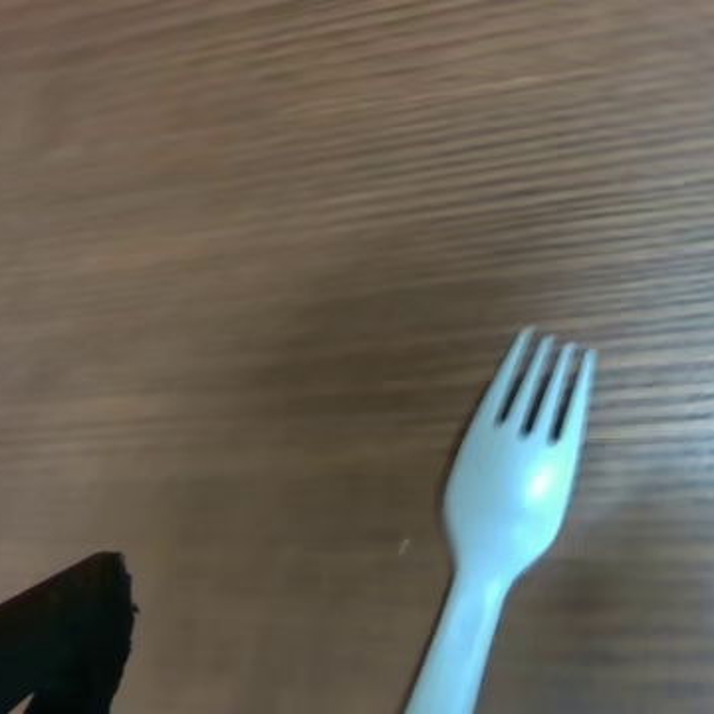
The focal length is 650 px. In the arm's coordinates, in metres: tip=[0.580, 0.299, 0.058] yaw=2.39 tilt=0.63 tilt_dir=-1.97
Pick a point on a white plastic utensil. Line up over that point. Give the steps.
White plastic utensil: pixel (506, 498)
Where the gripper would land: (487, 534)
Gap right in the image ≈ 0.005 m
Gap up in the image ≈ 0.008 m
Image right, in the arm's axes = (cos(yaw), sin(yaw)) = (cos(2.39), sin(2.39)) = (-0.731, 0.683)
Image up, in the arm's axes = (-sin(yaw), cos(yaw)) = (-0.683, -0.731)
Move = gap right * image right + gap up * image up = 0.005 * (-0.731, 0.683) + 0.008 * (-0.683, -0.731) = (-0.009, -0.002) m
New position = tip + move = (0.580, 0.299) + (-0.009, -0.002) = (0.571, 0.297) m
Length of the move = sqrt((-0.009)^2 + (-0.002)^2) = 0.009 m
Lined up to begin with (within 0.02 m)? 0.009 < 0.02, so yes
